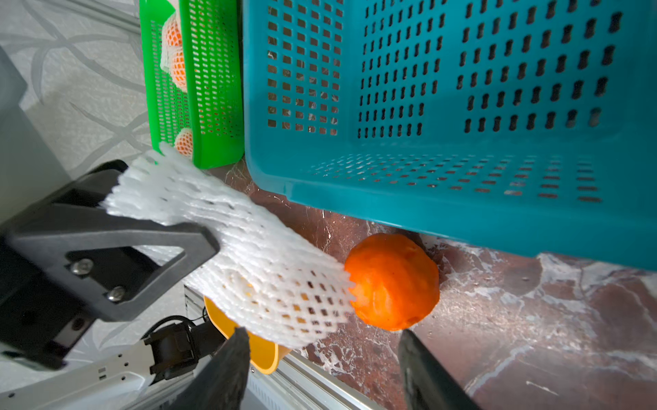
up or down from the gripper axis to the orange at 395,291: Down.
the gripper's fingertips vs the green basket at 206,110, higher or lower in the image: Lower.
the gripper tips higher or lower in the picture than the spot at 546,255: Lower.
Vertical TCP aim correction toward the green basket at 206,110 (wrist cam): Up.
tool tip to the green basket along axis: 293 millimetres.
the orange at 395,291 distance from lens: 161 millimetres.
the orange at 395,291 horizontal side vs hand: Right.
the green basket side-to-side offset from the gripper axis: 168 millimetres to the left.
